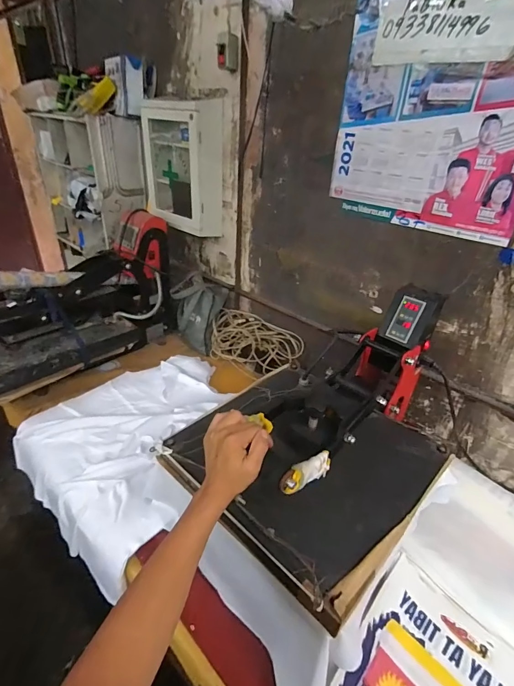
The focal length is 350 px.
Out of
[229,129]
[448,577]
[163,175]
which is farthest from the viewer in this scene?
[163,175]

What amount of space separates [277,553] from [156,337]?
44.67 inches

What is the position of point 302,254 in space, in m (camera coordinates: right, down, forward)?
(0.149, -0.291, 1.159)

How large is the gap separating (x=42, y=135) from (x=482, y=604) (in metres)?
2.10

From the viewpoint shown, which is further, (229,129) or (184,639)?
(229,129)

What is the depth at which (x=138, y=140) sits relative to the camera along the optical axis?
1368 mm

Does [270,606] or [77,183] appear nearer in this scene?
[270,606]

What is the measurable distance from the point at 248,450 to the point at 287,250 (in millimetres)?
849

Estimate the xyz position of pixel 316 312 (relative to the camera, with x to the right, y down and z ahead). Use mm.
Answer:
(206, -107, 1230)

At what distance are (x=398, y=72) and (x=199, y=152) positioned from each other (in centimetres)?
62.4

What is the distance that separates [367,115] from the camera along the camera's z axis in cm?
86.6

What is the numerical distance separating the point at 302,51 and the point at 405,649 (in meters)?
1.33

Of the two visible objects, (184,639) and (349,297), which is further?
(349,297)

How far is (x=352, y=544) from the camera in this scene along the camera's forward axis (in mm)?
521

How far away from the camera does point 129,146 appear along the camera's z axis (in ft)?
4.50

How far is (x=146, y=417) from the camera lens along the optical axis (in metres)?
1.03

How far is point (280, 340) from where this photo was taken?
50.20 inches

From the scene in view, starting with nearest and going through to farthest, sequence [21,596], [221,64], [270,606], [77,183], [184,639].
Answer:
[270,606] → [184,639] → [221,64] → [77,183] → [21,596]

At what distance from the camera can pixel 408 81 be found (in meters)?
0.79

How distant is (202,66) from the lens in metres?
1.15

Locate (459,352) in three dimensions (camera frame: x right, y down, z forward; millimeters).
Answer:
(516, 25, 900)

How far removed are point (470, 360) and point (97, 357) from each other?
1.09 m

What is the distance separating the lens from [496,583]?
0.72 metres
